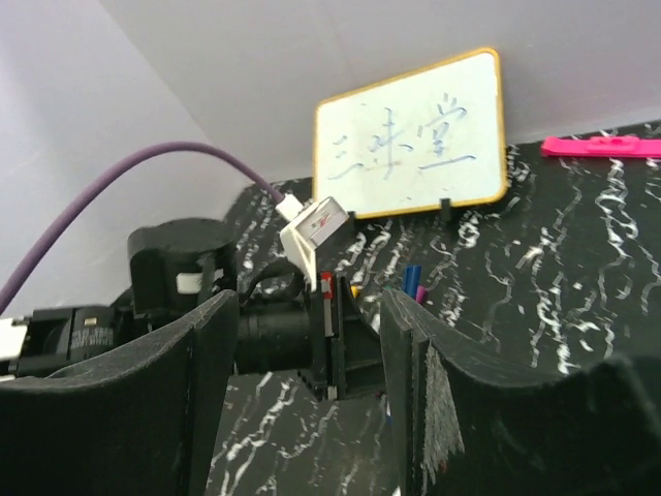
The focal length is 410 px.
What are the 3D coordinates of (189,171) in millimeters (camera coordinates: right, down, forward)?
(-305, -174, 873)

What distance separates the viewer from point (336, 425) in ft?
1.432

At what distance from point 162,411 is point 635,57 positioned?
619mm

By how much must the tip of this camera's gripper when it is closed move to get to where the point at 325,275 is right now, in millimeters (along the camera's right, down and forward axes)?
(4, 1, 163)

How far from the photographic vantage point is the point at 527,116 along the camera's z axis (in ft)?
1.909

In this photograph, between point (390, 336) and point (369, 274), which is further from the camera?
point (369, 274)

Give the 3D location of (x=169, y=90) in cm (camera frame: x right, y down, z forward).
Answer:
(-33.4, -33.4, 83.6)

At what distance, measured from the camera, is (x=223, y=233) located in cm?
27.0

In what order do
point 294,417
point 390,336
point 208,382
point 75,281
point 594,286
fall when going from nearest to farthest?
point 208,382
point 390,336
point 594,286
point 294,417
point 75,281

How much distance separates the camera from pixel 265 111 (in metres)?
0.785

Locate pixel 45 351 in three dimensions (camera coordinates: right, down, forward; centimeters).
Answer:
(-17.1, 6.0, 24.1)

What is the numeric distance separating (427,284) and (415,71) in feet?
1.051

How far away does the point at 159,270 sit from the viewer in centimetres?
25.1

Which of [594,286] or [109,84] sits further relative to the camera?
[109,84]

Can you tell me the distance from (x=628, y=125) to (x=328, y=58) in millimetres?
434

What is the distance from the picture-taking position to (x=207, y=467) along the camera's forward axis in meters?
0.108

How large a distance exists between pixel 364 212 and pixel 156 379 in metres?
0.549

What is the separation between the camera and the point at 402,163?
23.20 inches

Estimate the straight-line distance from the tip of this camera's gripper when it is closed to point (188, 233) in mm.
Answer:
144

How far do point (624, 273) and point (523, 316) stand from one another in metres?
0.104

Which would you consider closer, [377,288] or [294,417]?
[294,417]

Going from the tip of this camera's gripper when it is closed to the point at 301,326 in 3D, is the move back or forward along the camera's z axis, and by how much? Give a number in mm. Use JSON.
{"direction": "forward", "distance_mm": 159}

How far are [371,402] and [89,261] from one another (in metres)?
0.566

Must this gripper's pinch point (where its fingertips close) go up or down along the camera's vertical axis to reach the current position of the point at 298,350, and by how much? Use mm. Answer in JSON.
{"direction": "down", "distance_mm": 58}

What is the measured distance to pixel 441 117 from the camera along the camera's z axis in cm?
56.5

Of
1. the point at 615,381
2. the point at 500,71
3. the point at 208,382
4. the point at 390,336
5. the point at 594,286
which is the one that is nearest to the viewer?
the point at 615,381

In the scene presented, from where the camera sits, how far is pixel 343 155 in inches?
25.56
